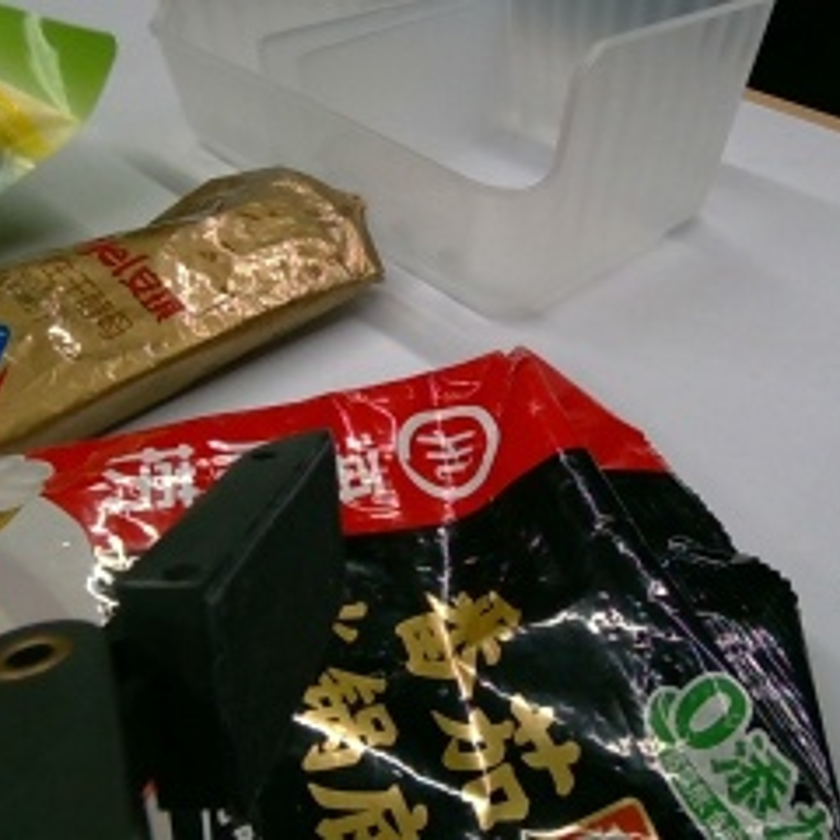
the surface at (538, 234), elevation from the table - 4 cm
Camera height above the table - 16 cm
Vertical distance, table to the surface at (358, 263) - 2 cm
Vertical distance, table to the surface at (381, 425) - 3 cm
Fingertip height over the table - 8 cm
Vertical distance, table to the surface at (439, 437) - 3 cm
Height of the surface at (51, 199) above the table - 0 cm
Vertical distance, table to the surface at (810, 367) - 0 cm
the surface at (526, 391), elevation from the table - 3 cm
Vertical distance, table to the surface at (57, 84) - 6 cm
